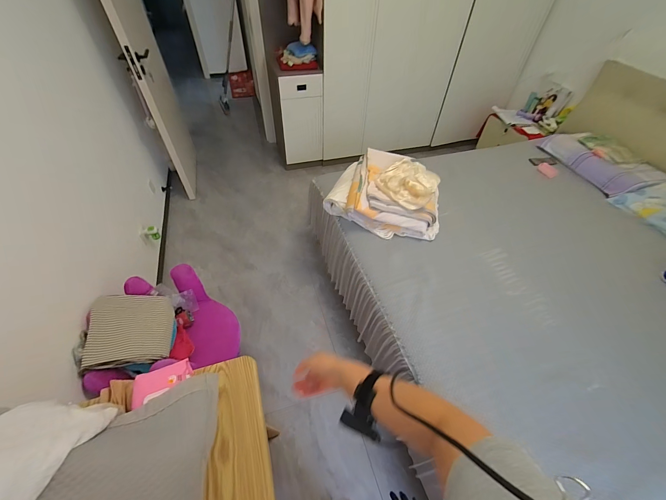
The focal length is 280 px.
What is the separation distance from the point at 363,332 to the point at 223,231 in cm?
130.6

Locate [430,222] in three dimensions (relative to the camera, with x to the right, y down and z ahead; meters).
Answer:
(0.444, -0.124, 1.283)

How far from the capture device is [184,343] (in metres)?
1.153

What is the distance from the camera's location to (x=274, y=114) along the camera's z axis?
8.337 feet

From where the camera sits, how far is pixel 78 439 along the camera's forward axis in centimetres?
48.0

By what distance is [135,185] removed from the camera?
164.7 centimetres

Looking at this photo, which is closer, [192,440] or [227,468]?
[192,440]

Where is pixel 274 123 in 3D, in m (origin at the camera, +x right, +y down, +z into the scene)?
(-0.534, -1.165, 2.600)

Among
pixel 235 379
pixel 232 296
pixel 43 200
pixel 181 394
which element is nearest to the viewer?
pixel 181 394

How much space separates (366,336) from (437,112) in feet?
7.101

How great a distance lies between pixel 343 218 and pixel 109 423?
42.23 inches

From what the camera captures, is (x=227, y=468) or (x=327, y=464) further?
(x=327, y=464)

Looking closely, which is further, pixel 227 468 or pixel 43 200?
pixel 43 200

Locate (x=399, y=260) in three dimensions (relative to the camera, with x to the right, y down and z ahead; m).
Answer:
(0.279, 0.044, 1.186)

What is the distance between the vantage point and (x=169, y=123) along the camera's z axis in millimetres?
1863

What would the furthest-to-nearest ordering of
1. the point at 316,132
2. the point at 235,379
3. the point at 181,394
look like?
the point at 316,132
the point at 235,379
the point at 181,394

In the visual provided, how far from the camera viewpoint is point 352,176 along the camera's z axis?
1439 mm

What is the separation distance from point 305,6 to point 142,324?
2053 millimetres

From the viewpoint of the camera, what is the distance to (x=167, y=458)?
1.671ft

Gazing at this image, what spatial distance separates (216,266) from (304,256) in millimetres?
566

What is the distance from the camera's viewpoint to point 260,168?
2527mm

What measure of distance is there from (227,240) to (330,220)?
895mm

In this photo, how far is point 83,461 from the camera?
466 millimetres
